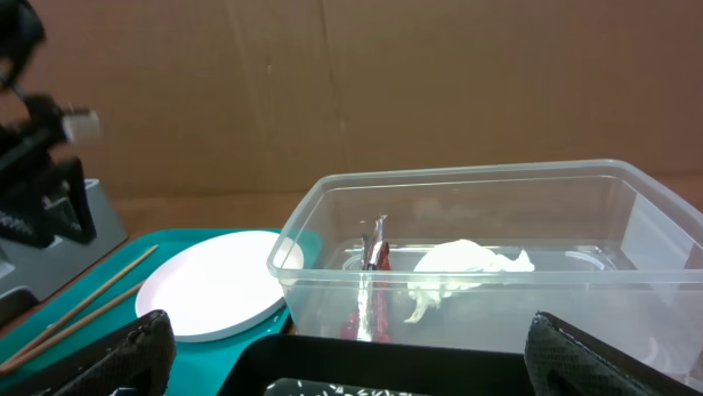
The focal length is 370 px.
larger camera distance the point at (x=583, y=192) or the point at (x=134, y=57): point at (x=134, y=57)
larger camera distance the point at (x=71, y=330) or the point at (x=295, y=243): point at (x=71, y=330)
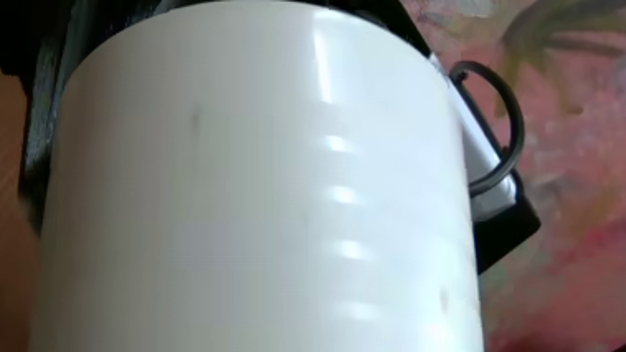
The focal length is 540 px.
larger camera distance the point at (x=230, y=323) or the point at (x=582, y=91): point at (x=582, y=91)
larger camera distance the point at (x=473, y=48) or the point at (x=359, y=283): point at (x=473, y=48)
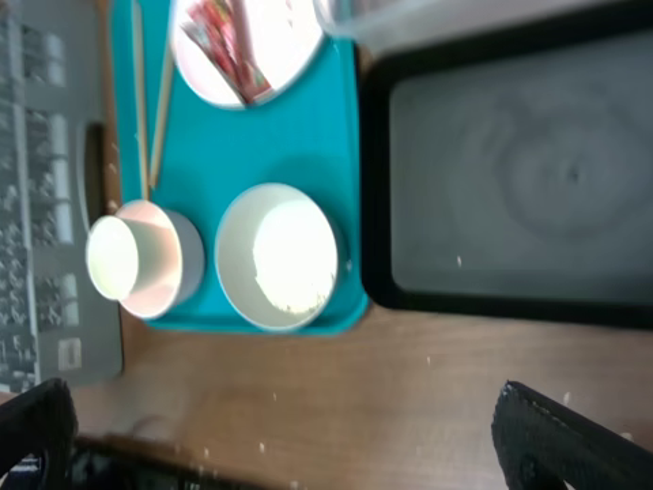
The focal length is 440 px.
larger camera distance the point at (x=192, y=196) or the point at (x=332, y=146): point at (x=192, y=196)
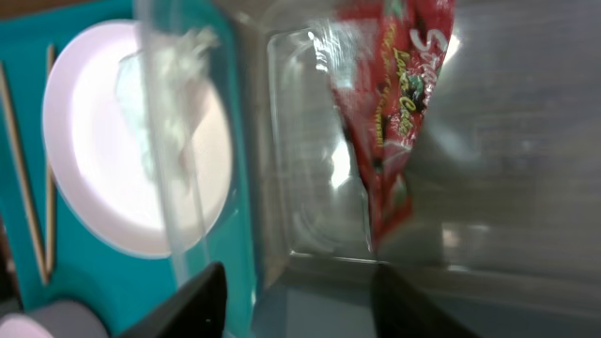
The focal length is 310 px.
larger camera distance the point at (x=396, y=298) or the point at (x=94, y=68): point at (x=94, y=68)
